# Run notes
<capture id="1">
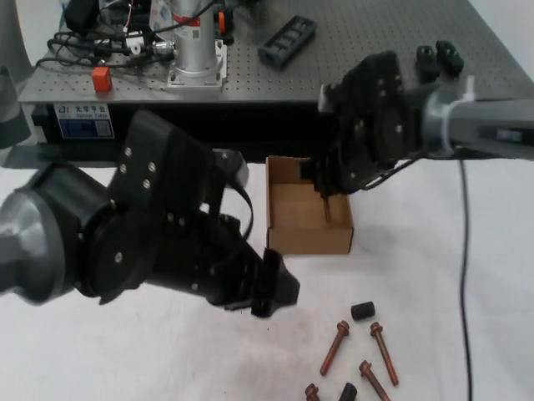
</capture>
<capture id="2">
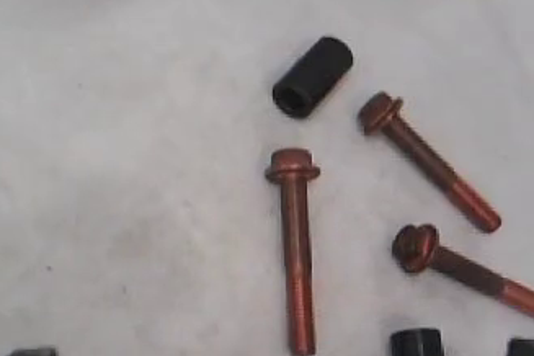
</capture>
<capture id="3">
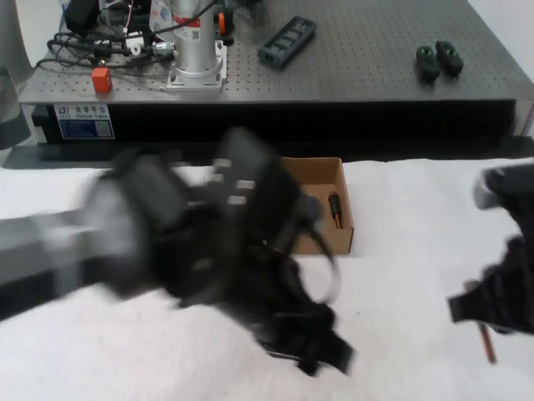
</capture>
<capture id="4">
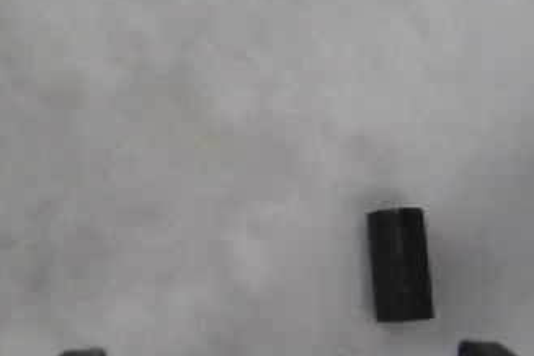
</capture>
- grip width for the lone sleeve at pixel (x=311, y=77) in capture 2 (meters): 0.02
